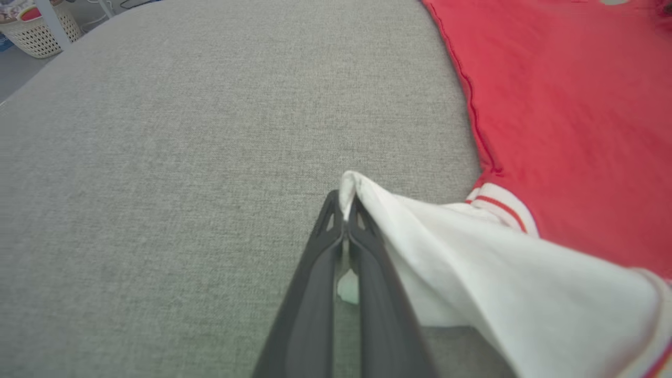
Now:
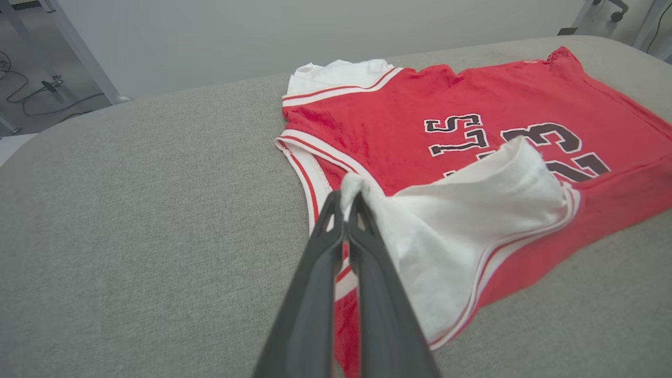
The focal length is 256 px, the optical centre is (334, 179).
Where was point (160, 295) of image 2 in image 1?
[212, 173]
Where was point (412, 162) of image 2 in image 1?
[571, 109]
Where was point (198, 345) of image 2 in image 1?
[242, 243]
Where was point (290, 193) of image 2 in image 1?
[394, 104]
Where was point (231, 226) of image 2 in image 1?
[313, 121]
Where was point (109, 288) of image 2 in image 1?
[158, 150]
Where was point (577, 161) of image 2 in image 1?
out of view
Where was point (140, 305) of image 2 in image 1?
[187, 177]
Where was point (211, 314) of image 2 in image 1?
[266, 212]
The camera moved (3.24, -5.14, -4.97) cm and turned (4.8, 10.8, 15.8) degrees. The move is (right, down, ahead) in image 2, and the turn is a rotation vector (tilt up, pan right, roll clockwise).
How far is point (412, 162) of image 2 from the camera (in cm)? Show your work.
Match in image 1: (571, 109)
Lens distortion: too large to triangulate
Estimated depth ≈ 24.2 cm
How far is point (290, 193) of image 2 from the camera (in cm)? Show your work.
Match in image 1: (394, 104)
Lens distortion: small
Without the rotation = (394, 104) rotated by (-4.8, -10.8, -15.8) degrees = (326, 121)
Shift in y = 121 - 193 = -72 px
Pixels from centre = 121 - 179 = -58 px
Depth = (focal length * move down - pixels from centre * move ahead) / shift = (256 * (-5.14) - (-58) * (-4.97)) / (-72) = (-1315.84 - 288.26) / (-72) = -1604.1 / (-72) = 22.3 cm
